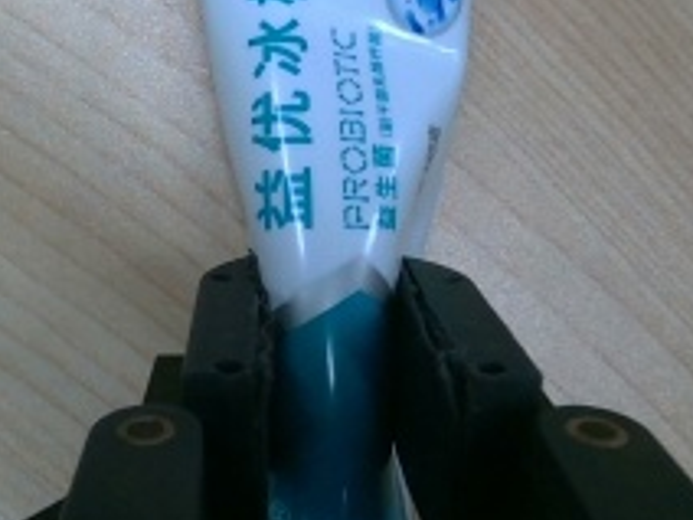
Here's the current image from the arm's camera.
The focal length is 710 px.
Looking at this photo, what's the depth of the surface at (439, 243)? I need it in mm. About 123 millimetres from the camera.
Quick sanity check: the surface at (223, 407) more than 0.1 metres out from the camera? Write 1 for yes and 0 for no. 0
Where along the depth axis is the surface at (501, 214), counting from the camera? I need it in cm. About 12.4 centimetres from the camera.
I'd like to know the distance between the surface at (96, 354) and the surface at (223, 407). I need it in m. Estimated: 0.051 metres.
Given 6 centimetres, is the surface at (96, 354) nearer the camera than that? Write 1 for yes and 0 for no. 0
